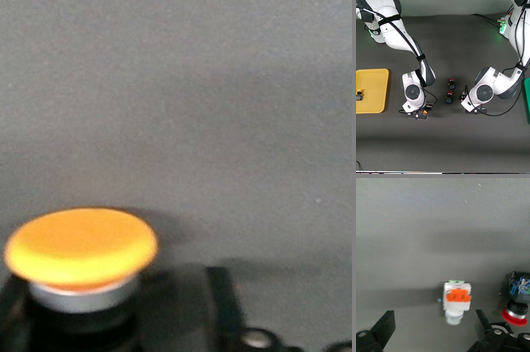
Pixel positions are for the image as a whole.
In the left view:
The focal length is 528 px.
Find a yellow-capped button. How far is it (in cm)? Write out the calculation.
Position in the image: (83, 250)
Opposite edges: (4, 250), (158, 250)
Span in pixels = 158 - 4 = 154 px
Real span: about 4.0 cm
Distance = focal length * real span / span in pixels = 528 * 4.0 / 154 = 13.7 cm
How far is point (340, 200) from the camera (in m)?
0.16
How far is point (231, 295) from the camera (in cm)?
13.9
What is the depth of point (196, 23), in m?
0.15
